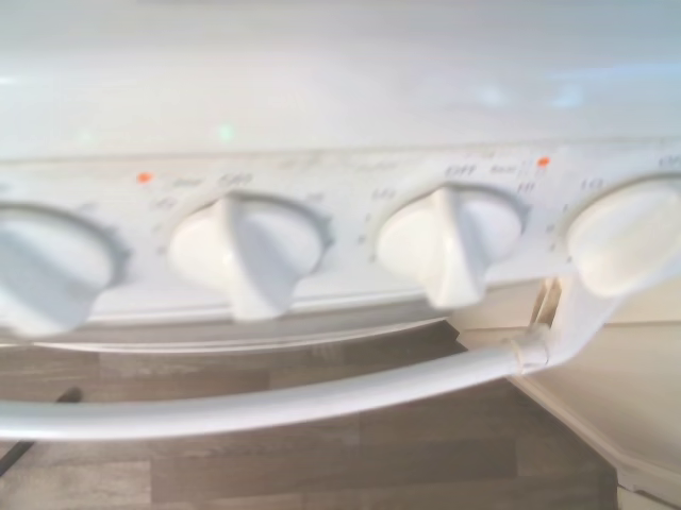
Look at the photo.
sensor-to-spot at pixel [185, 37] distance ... 0.16 meters
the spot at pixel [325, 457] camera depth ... 1.06 meters
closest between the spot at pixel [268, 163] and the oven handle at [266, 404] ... the spot at pixel [268, 163]
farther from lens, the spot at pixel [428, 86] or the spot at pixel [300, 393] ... the spot at pixel [300, 393]
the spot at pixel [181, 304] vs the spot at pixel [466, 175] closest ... the spot at pixel [466, 175]
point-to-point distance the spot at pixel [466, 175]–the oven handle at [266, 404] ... 0.16 meters
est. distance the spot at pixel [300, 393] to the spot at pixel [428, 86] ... 0.18 meters
